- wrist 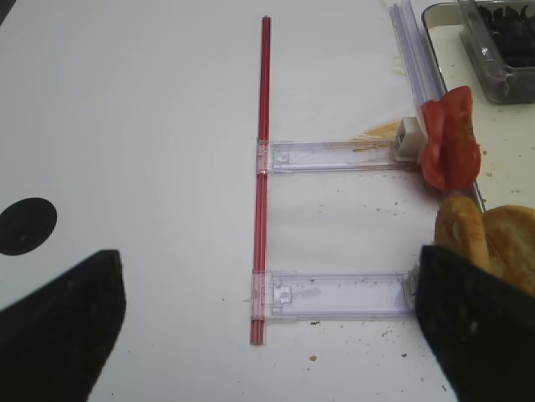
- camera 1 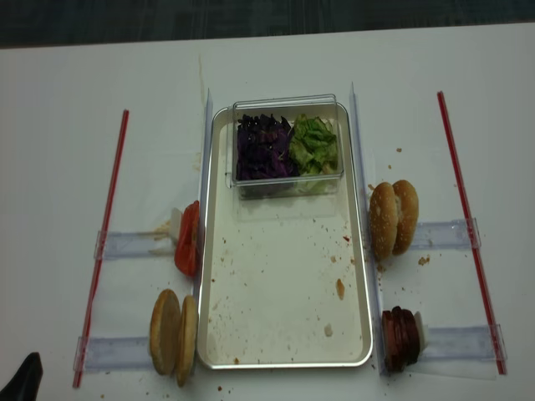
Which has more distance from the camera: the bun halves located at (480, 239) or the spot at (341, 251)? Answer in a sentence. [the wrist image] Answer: That's the spot at (341, 251).
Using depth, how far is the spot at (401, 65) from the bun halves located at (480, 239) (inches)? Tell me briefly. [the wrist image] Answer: Around 11 inches.
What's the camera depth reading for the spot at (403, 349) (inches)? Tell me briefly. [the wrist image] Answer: 12 inches, roughly.
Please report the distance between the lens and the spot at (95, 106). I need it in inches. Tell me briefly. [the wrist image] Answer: 18 inches or so.
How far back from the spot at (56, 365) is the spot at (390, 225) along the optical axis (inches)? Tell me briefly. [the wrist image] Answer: Roughly 11 inches farther from the camera.
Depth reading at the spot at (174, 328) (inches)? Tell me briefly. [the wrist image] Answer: Estimated at 13 inches.
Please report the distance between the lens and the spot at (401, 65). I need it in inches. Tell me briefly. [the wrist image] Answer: Somewhere near 18 inches.
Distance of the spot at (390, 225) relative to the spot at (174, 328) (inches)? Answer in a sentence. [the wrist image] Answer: The distance is about 8 inches.
